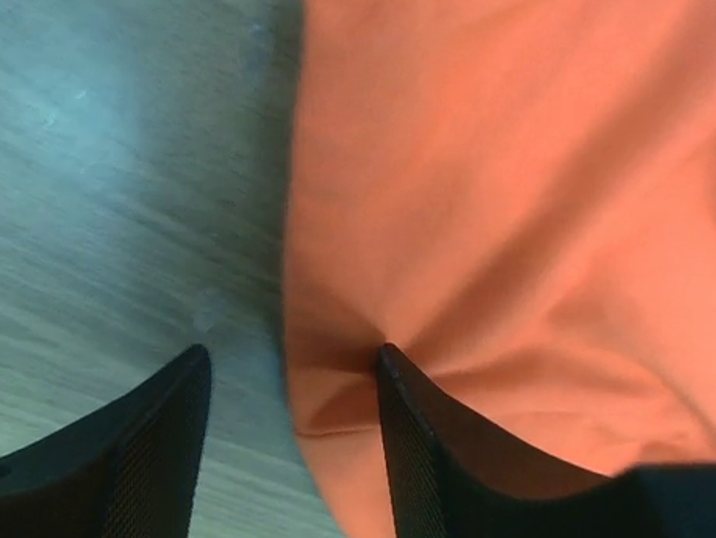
<question>How far off are the gripper fingertips from the cloth at 552,180? [inches]</question>
<answer>About 2.9 in.</answer>
